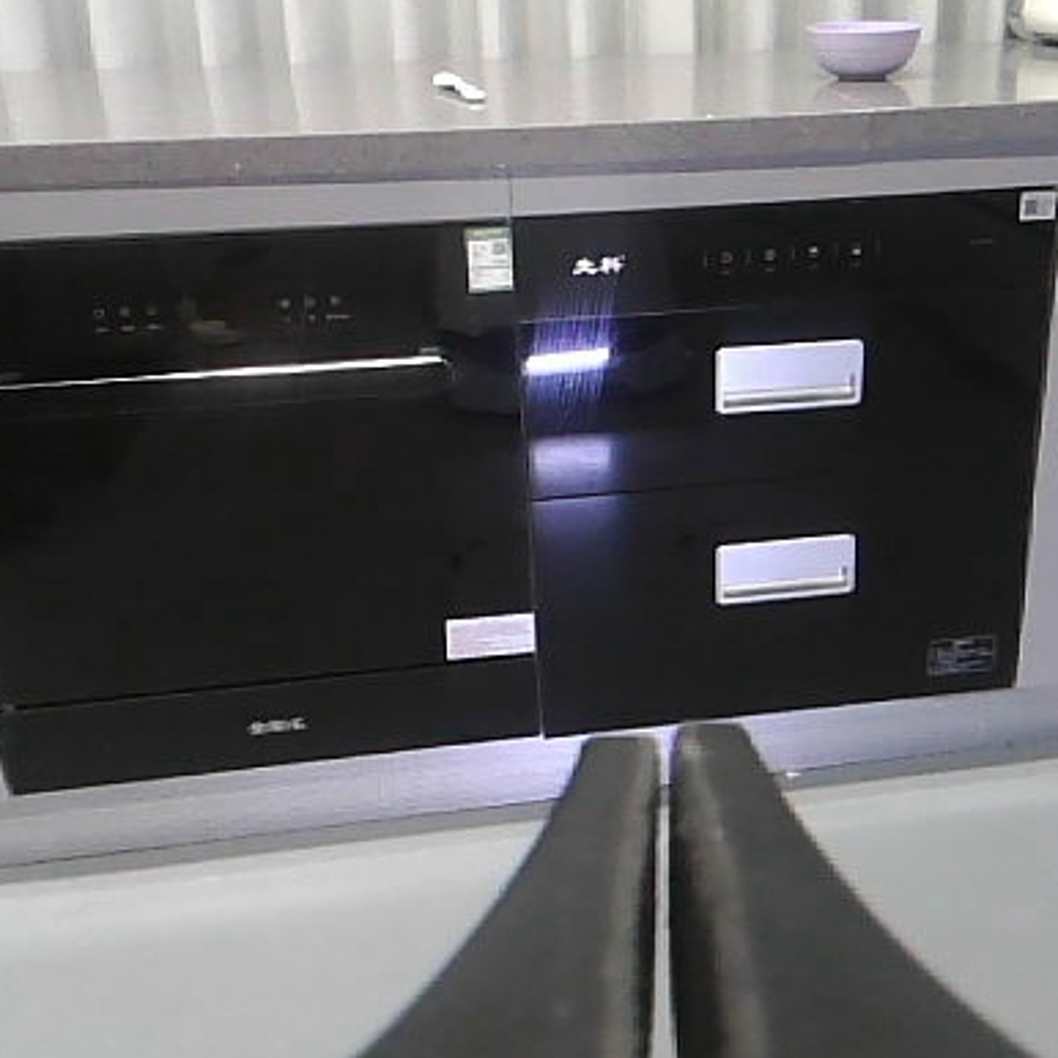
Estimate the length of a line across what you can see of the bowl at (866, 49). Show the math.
Real size ≈ 11.4 cm
Edge pixels: (812, 49), (914, 49)
Size in pixels = 914 − 812 = 102 px
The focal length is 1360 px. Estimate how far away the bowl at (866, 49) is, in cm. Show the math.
Distance = focal length × real size ÷ size in pixels = 1360 × 11.4 ÷ 102 = 152.0 cm
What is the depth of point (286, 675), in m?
1.501
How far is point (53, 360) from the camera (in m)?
1.321
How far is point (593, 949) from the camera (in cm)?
8.2
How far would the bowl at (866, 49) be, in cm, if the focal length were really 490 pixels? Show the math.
Distance = focal length × real size ÷ size in pixels = 490 × 11.4 ÷ 102 = 54.8 cm
